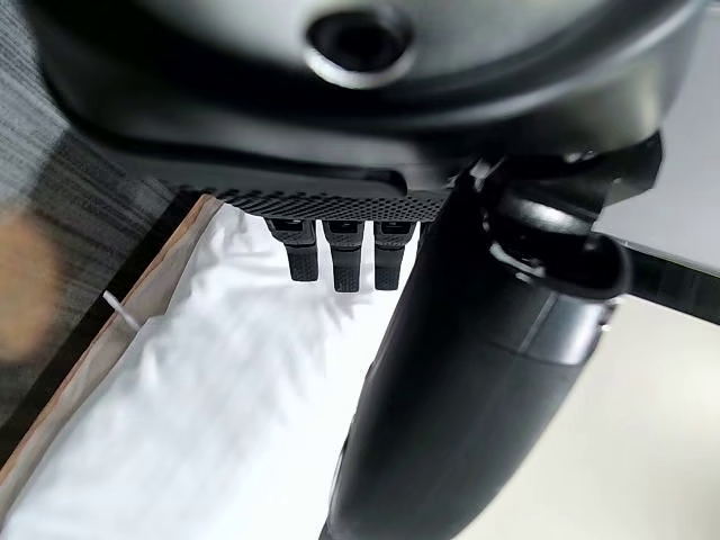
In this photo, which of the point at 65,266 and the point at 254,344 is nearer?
the point at 254,344

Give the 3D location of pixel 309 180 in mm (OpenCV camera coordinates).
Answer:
(-13, -20, 65)

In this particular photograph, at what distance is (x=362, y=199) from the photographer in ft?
0.282

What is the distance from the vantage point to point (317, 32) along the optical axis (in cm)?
4.4

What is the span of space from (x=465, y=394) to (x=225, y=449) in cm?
37.7

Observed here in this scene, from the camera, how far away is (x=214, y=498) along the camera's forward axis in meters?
0.348

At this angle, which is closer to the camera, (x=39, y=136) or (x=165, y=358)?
(x=165, y=358)

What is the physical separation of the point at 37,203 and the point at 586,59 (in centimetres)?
84.6

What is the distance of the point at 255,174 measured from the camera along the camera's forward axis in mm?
62

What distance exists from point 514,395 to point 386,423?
0.027 metres

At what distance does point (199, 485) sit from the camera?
1.144ft

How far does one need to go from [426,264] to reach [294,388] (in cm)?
35.7

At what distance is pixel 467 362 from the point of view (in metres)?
0.061

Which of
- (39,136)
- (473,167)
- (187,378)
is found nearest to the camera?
(473,167)

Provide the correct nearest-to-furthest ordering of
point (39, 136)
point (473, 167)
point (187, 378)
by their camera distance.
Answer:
point (473, 167)
point (187, 378)
point (39, 136)

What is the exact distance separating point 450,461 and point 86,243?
0.877 meters

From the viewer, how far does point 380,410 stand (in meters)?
0.073

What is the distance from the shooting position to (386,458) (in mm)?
73

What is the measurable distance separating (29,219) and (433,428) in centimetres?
83.2

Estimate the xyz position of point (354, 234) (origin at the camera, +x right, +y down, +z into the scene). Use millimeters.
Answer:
(-9, -21, 143)

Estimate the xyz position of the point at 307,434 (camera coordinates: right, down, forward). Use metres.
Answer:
(-0.079, 0.174, 0.393)

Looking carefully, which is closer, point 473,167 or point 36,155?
point 473,167

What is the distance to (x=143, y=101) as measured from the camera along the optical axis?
4.8 cm
